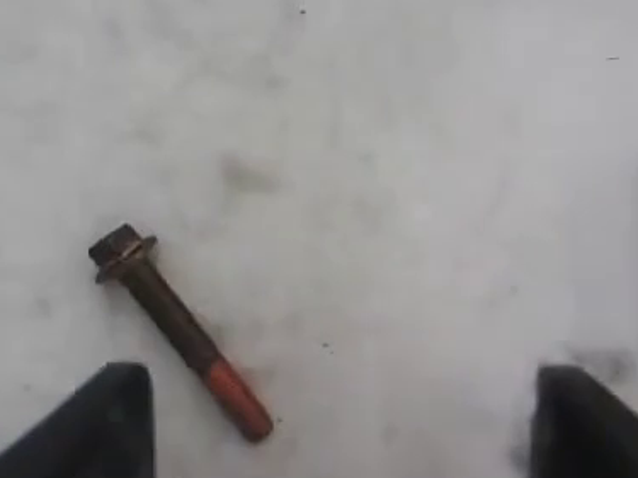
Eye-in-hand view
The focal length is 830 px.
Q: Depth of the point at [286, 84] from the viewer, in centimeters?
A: 26.0 centimeters or so.
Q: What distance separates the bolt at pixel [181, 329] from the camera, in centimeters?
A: Around 24.6 centimeters.
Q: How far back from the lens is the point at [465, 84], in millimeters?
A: Roughly 269 millimeters.
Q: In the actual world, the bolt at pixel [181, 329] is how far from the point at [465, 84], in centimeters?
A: Around 11.9 centimeters, point to point.
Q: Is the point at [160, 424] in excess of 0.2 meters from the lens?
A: Yes
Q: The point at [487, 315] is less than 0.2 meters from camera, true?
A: No
